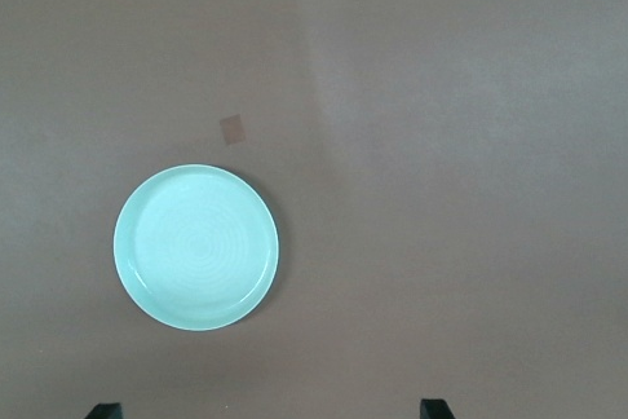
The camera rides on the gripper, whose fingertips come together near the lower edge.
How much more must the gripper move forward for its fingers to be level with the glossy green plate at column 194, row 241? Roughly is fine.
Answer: Roughly 16 in.
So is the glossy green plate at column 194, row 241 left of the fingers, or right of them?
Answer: For the glossy green plate at column 194, row 241, it's left.
